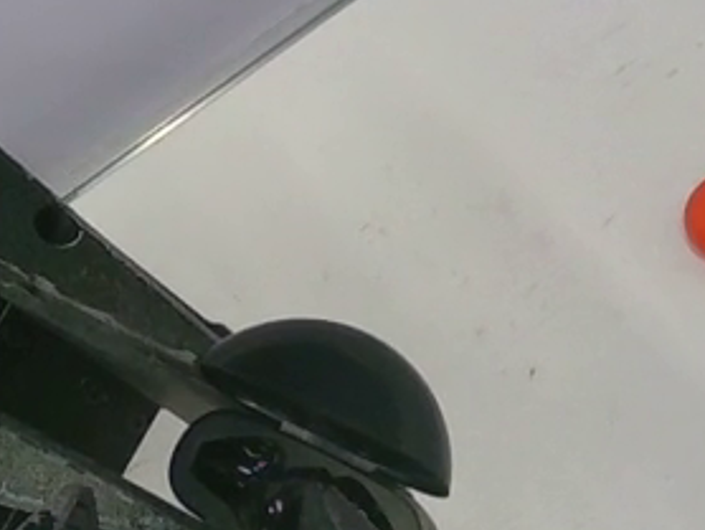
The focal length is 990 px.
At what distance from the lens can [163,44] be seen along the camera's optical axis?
0.725 metres

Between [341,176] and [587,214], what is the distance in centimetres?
14.3

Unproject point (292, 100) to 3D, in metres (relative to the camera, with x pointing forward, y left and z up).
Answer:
(0.638, 0.039, 0.102)

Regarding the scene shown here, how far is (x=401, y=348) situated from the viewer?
52.0 centimetres

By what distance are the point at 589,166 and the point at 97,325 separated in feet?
1.327

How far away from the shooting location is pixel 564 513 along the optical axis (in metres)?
0.450

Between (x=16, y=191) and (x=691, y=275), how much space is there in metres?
0.383

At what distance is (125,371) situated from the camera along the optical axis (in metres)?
0.205

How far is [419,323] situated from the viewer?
0.524m

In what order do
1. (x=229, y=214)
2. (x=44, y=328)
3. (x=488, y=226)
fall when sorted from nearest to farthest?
(x=44, y=328) < (x=488, y=226) < (x=229, y=214)

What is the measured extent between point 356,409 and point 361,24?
533 millimetres

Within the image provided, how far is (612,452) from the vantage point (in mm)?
459

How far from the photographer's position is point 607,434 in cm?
46.4

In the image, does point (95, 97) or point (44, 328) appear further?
point (95, 97)

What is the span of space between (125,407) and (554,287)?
32.5cm

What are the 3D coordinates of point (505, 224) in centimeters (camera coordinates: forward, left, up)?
(54.1, -7.9, 2.0)

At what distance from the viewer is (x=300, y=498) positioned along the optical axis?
163mm

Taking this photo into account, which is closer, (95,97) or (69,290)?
(69,290)

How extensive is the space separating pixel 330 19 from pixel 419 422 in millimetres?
546

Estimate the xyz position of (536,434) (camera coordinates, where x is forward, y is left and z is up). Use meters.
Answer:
(0.473, -0.085, -0.080)

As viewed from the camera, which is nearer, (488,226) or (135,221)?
(488,226)

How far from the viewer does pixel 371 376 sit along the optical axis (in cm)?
15.4

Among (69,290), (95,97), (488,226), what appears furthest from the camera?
(95,97)
